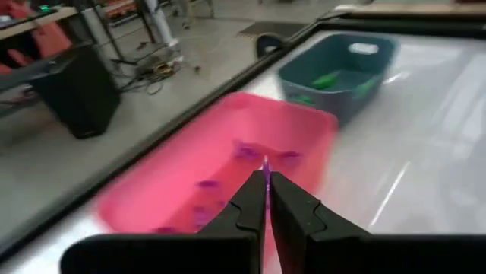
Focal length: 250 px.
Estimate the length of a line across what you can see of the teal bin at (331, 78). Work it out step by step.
True size ~ 11.1 cm
Opposite edges: (301, 53), (378, 88)
Size in the image = sqrt((378 - 301)**2 + (88 - 53)**2) = 85 px
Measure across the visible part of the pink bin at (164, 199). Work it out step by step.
True size ~ 20.5 cm
Opposite edges: (99, 202), (336, 120)
Size in the image = sqrt((336 - 99)**2 + (202 - 120)**2) = 251 px
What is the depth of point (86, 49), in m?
2.15
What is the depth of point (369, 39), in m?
0.34
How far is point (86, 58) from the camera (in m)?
2.11
